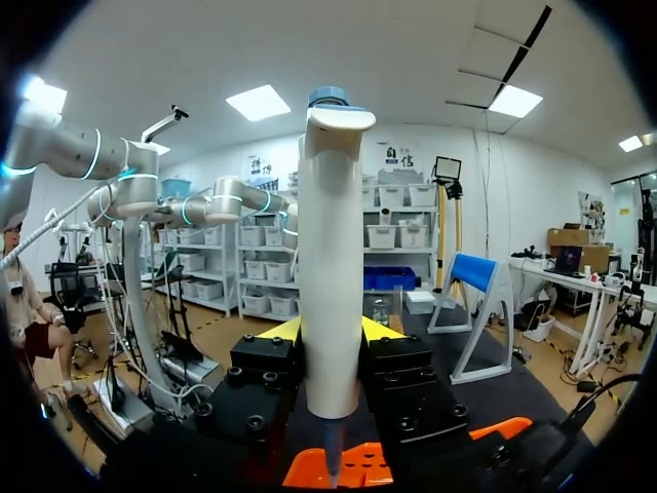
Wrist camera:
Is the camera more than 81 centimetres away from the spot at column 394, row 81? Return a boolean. True
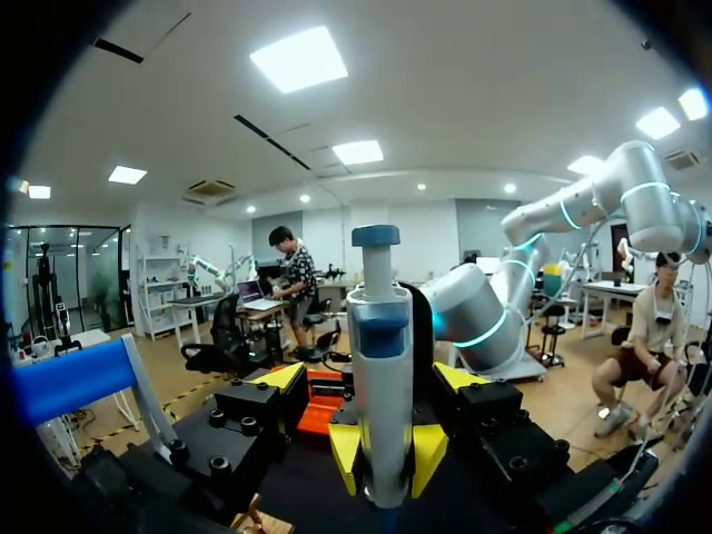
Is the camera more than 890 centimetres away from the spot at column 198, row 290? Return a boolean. False
